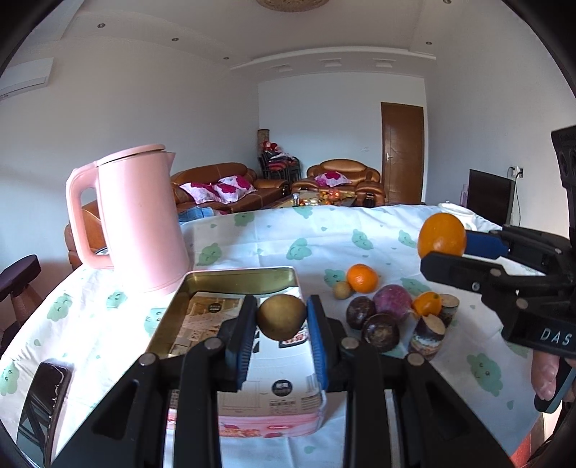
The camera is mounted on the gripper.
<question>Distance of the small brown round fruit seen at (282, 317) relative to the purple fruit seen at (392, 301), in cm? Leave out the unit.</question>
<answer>16.8</answer>
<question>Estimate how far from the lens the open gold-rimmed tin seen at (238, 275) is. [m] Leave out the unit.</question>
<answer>0.288</answer>
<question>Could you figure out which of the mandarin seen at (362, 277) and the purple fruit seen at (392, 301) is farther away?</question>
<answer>mandarin</answer>
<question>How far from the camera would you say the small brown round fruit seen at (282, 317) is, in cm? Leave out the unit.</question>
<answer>10.5</answer>
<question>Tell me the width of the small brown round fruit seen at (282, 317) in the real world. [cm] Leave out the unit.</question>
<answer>2.3</answer>
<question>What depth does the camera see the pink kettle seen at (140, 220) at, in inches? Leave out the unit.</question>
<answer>10.4</answer>
